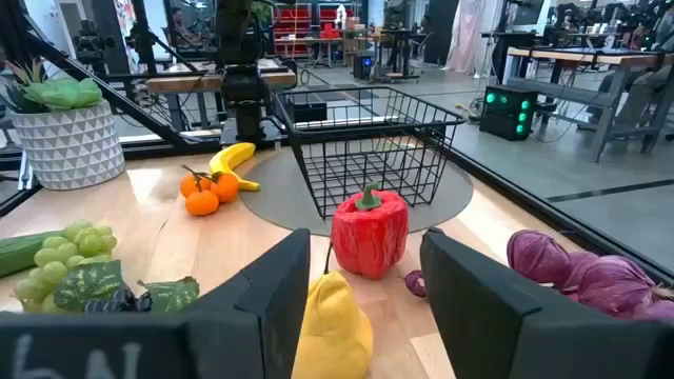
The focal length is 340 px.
[INFO] claw alignment to the lemon at (332, 326): 1.4 cm to the left, then 10.1 cm down
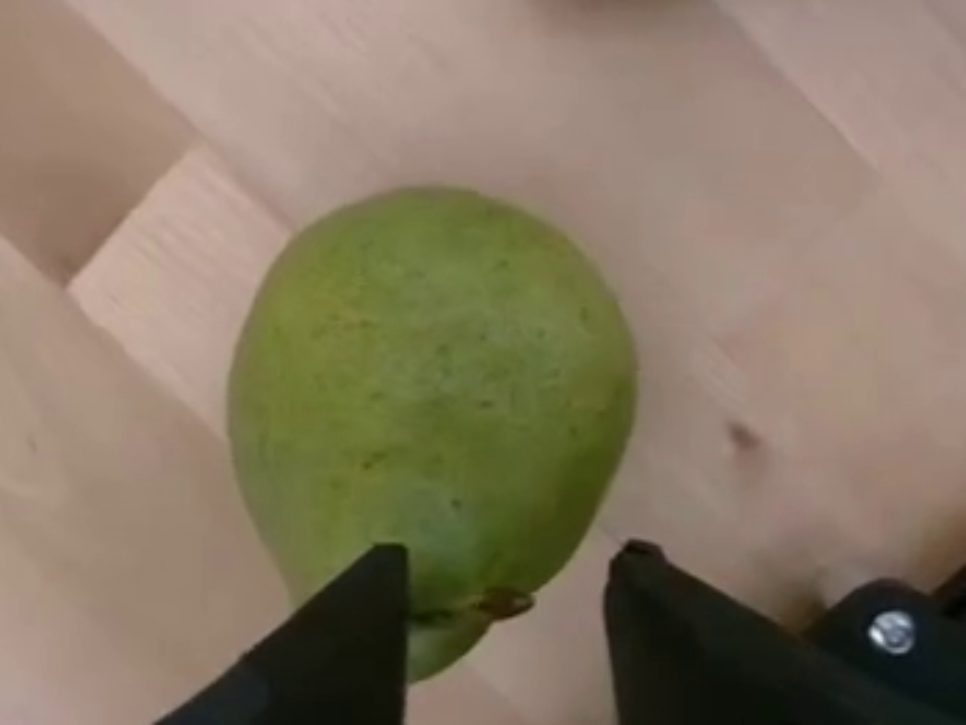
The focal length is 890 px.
[INFO] claw alignment to the green pear: 1.1 cm to the left, then 1.6 cm up
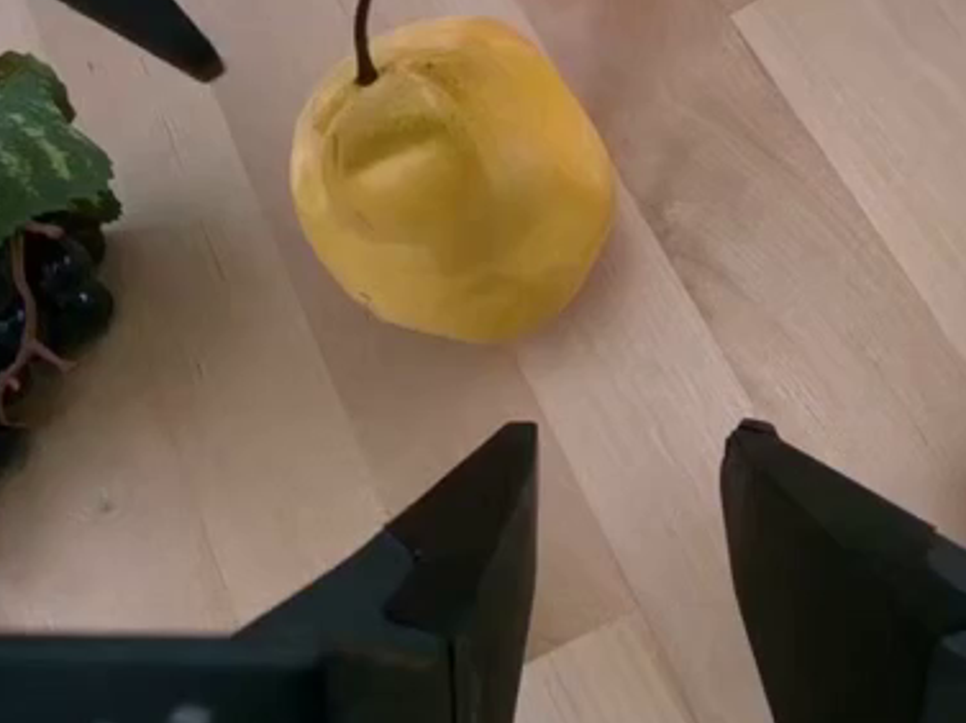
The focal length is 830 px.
[INFO] claw alignment to the yellow pear-shaped fruit: 3.2 cm to the left, then 2.3 cm up
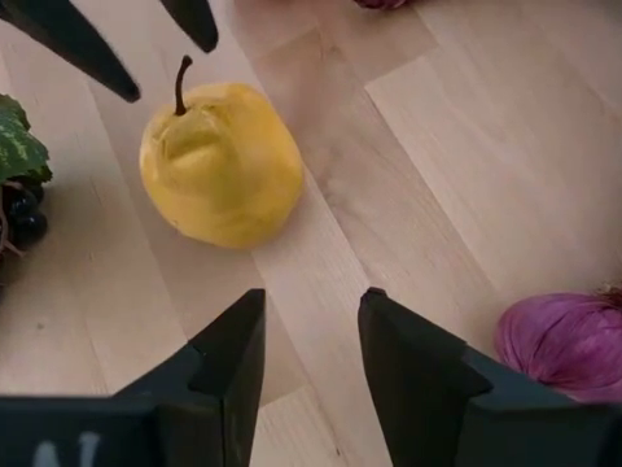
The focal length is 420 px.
[INFO] claw alignment to the small yellow plastic pear: 3.3 cm to the left, then 2.2 cm up
